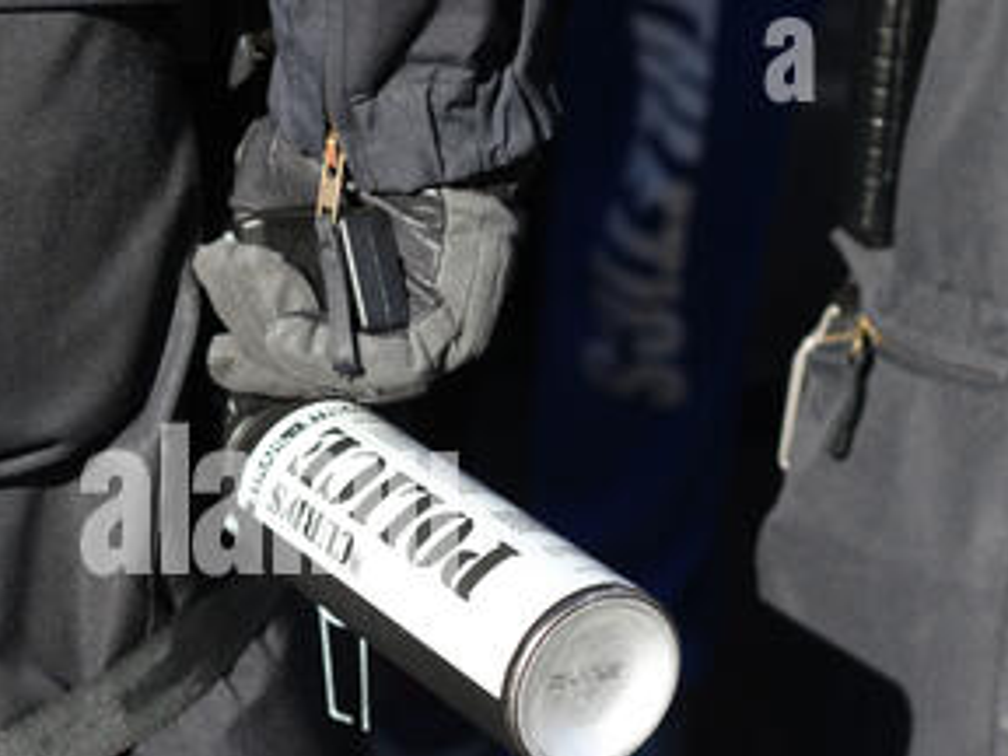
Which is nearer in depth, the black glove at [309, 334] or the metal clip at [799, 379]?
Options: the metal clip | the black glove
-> the black glove
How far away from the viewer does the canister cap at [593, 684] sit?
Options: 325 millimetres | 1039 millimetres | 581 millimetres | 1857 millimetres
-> 1039 millimetres
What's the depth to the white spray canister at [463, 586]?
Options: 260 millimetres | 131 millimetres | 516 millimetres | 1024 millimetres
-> 1024 millimetres
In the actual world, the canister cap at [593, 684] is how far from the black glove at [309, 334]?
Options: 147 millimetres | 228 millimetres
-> 147 millimetres
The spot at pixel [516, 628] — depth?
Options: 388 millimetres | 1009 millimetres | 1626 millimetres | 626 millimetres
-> 1009 millimetres
